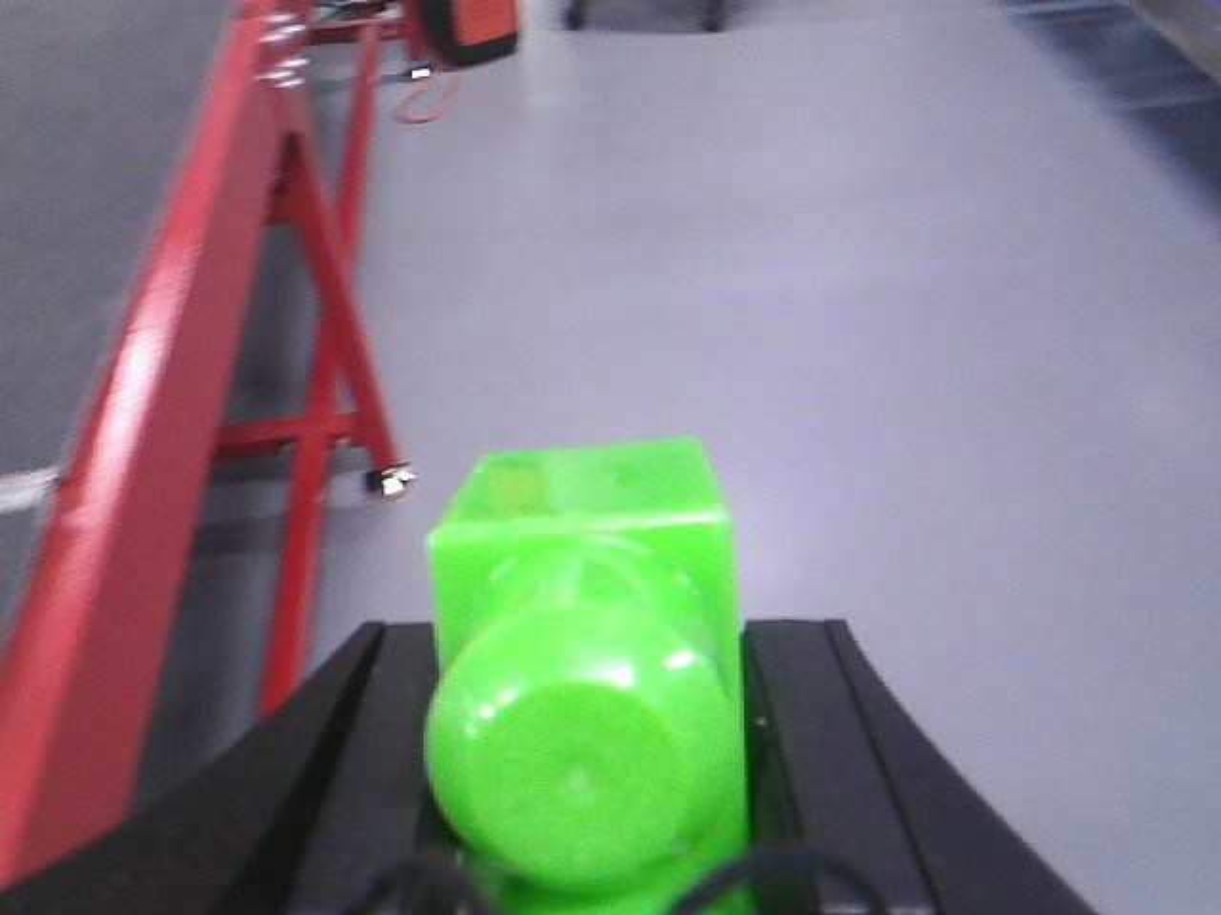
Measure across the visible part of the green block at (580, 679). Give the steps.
True size ≈ 3.2 cm
Edges: (442, 686), (741, 673)
Size in the image = sqrt((741 - 442)^2 + (686 - 673)^2) = 299 px
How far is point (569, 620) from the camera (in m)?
0.096
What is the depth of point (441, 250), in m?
1.977
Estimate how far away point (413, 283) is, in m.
1.910
